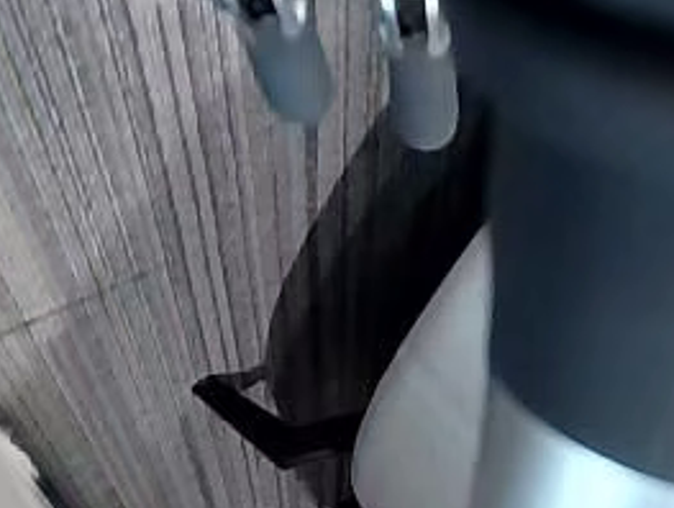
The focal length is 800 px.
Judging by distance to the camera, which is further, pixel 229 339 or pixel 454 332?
pixel 229 339

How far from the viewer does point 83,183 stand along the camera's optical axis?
1.701ft

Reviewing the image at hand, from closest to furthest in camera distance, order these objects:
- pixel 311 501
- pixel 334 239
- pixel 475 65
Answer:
pixel 475 65, pixel 334 239, pixel 311 501

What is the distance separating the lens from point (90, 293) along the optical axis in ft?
1.873

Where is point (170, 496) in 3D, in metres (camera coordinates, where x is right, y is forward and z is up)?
(-0.153, 0.763, -0.225)

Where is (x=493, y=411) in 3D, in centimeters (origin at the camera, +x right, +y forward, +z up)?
(1.6, 8.2, -1.6)

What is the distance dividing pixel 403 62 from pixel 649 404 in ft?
0.404

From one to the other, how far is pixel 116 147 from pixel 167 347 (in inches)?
7.16

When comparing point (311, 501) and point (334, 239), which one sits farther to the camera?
point (311, 501)

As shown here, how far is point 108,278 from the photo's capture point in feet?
1.869

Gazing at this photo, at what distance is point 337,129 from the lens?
1.986ft

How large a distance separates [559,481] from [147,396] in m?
0.618

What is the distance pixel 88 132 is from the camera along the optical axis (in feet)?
1.643

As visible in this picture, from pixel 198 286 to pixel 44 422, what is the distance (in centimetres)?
14.5

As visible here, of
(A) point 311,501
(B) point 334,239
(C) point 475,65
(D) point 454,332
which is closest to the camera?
(C) point 475,65

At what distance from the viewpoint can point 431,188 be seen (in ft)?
2.314

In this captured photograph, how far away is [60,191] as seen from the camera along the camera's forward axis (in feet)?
1.681

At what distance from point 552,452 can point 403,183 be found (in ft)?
2.018

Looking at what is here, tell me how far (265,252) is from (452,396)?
209 millimetres

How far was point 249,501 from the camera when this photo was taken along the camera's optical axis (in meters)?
0.851

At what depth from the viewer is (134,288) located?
0.589 m

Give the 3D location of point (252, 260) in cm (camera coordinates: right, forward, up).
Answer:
(-6.1, 63.6, -0.7)
